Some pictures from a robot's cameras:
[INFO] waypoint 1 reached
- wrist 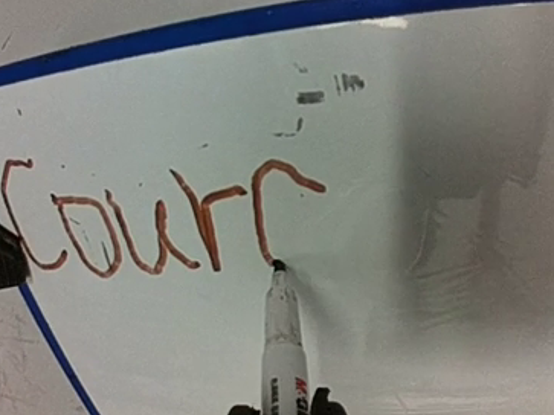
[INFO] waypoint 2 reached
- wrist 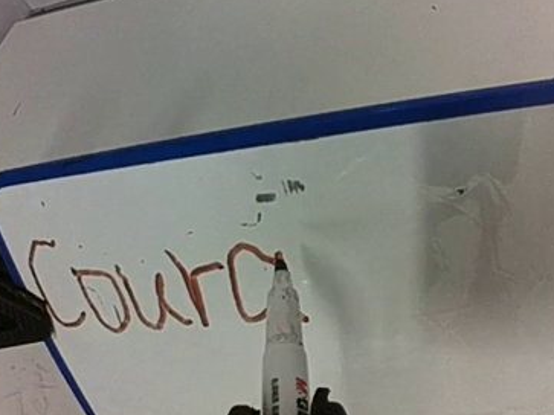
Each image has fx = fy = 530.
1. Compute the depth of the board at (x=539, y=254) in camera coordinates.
142 millimetres
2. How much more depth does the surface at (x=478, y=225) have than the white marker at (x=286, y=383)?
43 millimetres
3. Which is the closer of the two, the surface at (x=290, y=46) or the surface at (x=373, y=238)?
the surface at (x=373, y=238)
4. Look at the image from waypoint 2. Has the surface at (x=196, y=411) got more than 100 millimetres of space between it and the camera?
yes
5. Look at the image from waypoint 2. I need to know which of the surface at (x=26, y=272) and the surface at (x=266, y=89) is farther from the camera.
the surface at (x=266, y=89)
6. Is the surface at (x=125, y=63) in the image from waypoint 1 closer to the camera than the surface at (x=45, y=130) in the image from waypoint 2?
yes
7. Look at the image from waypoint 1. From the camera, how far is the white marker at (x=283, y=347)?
113 millimetres
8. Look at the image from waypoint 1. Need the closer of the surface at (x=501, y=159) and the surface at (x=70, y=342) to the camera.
the surface at (x=501, y=159)
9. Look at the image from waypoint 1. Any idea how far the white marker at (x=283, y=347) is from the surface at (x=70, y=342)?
123 millimetres
